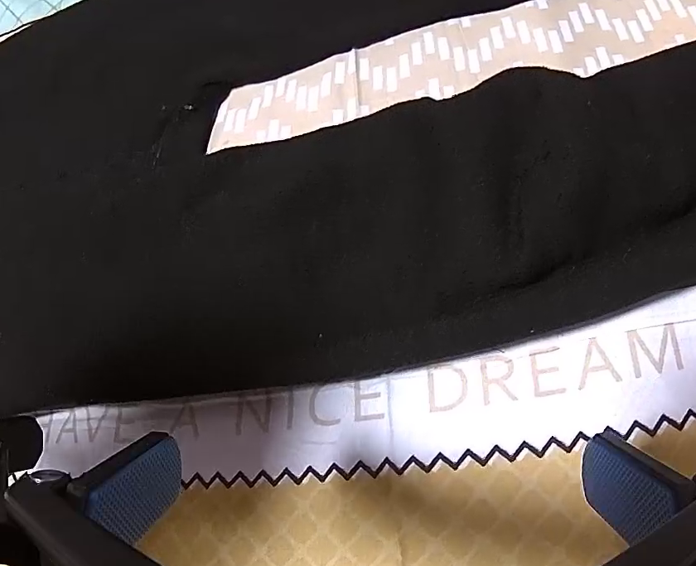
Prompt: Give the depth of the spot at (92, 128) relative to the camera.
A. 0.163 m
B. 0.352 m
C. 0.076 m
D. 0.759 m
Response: B. 0.352 m

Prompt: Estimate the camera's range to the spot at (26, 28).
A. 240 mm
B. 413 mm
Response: B. 413 mm

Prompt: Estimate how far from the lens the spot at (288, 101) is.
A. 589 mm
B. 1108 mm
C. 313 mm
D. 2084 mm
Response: C. 313 mm

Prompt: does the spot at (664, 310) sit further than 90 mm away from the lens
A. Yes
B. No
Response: A. Yes

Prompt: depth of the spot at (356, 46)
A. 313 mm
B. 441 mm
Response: A. 313 mm

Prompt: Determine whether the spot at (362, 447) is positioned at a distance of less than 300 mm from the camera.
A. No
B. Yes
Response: B. Yes

